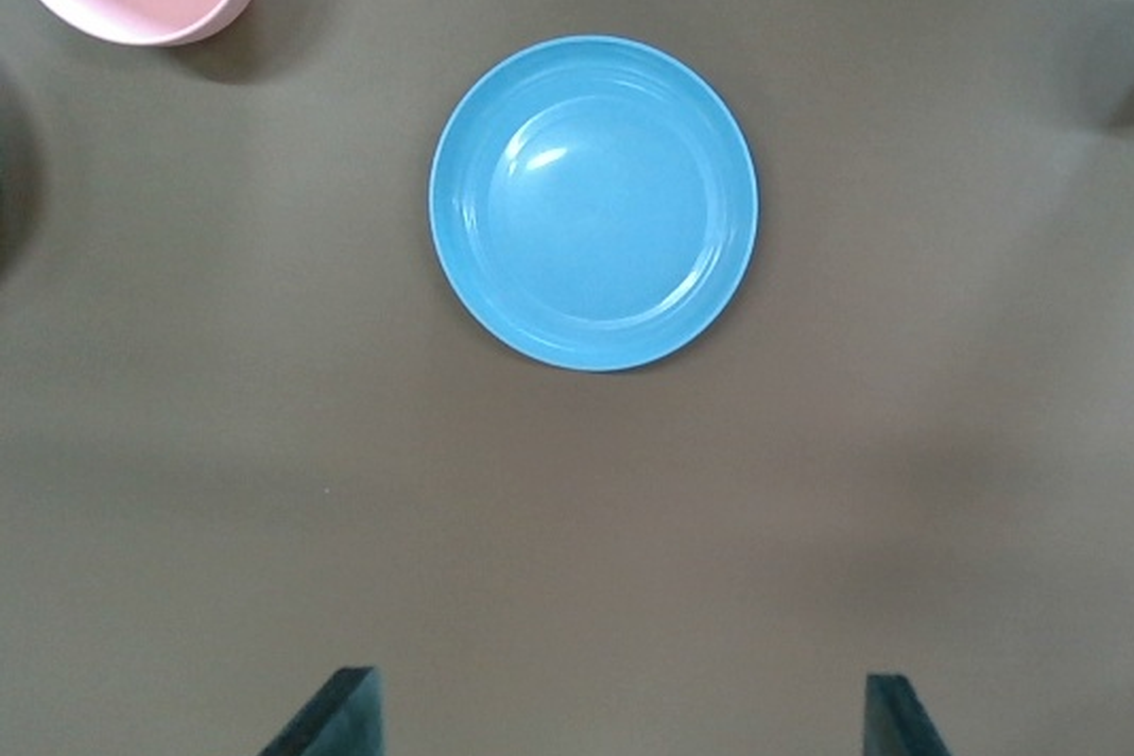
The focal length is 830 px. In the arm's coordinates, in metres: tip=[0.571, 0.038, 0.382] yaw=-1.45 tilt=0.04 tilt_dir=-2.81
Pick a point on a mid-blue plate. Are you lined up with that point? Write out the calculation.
Mid-blue plate: at (591, 200)
Going straight down, the gripper lands at: (658, 396)
Error right in the image ≈ -0.039 m
Error up in the image ≈ 0.127 m
Image right, in the arm's axes = (cos(yaw), sin(yaw)) = (cos(-1.45), sin(-1.45)) = (0.121, -0.993)
Image up, in the arm's axes = (-sin(yaw), cos(yaw)) = (0.993, 0.121)
Move = error right × image right + error up × image up = -0.039 × (0.121, -0.993) + 0.127 × (0.993, 0.121) = (0.121, 0.054) m
Target = tip + move = (0.571, 0.038) + (0.121, 0.054) = (0.692, 0.092) m
Distance to move = √(0.121² + 0.054²) = 0.133 m
Lined up (within 0.02 m)? 0.133 ≥ 0.02, so no
